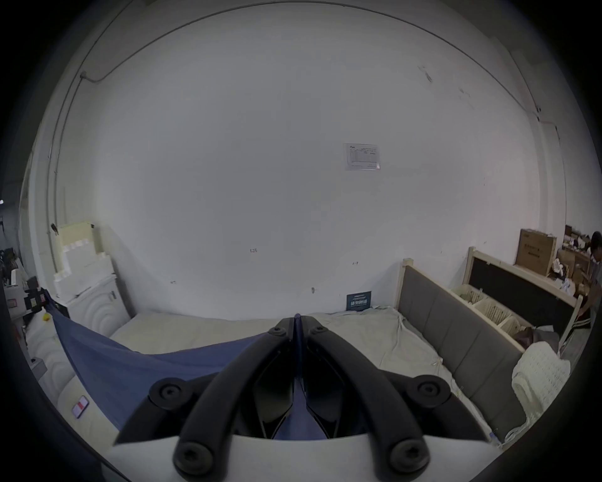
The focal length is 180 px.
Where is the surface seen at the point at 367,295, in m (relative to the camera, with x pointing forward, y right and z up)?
(1.120, 0.450, -0.362)

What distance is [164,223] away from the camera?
0.940 metres

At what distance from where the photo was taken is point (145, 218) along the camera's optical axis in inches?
36.23

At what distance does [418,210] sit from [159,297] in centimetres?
198.7

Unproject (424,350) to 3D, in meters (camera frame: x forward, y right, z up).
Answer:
(0.614, 0.589, -0.522)

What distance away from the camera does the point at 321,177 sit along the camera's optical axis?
94.1cm

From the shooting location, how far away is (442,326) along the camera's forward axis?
1.939ft

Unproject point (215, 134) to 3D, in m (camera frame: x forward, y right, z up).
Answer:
(0.840, -0.500, 0.625)

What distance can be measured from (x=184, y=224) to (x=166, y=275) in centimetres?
42.3

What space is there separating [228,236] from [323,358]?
102.0 cm

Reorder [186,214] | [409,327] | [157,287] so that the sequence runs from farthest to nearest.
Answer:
1. [157,287]
2. [186,214]
3. [409,327]

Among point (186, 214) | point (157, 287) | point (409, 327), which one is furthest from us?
point (157, 287)

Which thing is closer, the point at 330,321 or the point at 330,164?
the point at 330,164

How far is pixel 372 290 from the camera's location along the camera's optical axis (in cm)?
111.4

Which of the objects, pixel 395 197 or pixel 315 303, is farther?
pixel 315 303

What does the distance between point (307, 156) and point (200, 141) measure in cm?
64.9

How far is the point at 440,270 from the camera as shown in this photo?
1120 mm

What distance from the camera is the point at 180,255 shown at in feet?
3.261

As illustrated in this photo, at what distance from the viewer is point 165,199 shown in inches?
35.67

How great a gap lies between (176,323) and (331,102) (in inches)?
68.50

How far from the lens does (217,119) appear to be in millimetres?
818

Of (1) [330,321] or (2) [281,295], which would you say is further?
(2) [281,295]

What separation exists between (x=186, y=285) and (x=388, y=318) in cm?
133.0
